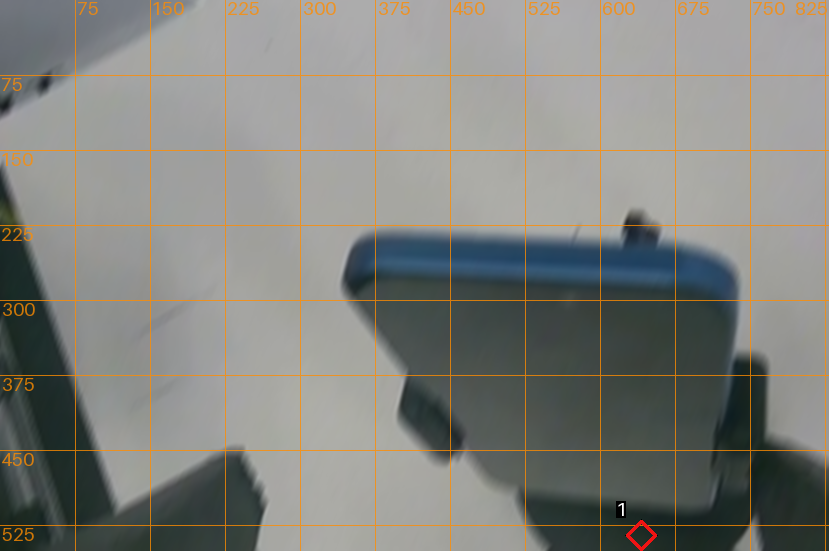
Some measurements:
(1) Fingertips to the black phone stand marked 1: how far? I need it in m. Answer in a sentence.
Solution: Measured at the fingertips, my distance to the black phone stand marked 1 is 0.227 metres.
